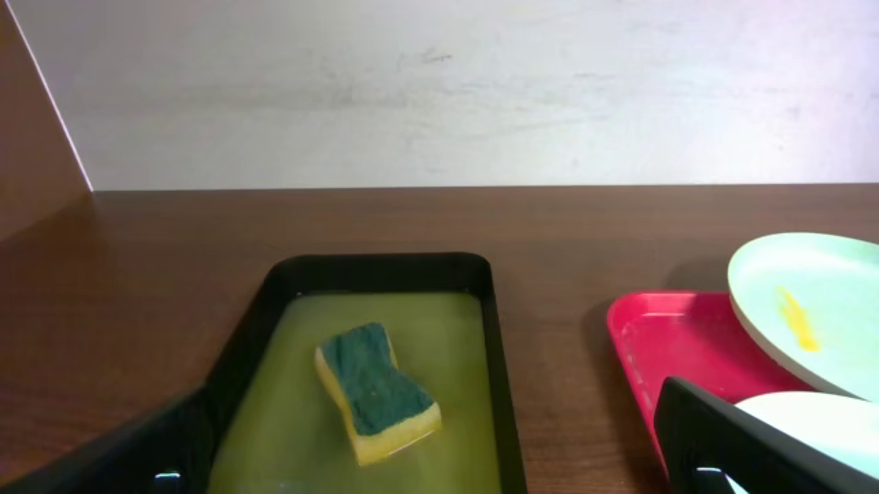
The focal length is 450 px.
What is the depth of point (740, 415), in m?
0.075
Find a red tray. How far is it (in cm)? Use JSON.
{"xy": [679, 335], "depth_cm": 34.8}
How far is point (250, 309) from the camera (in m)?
0.339
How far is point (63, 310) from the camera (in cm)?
40.3
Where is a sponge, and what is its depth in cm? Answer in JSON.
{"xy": [389, 409], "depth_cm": 26.6}
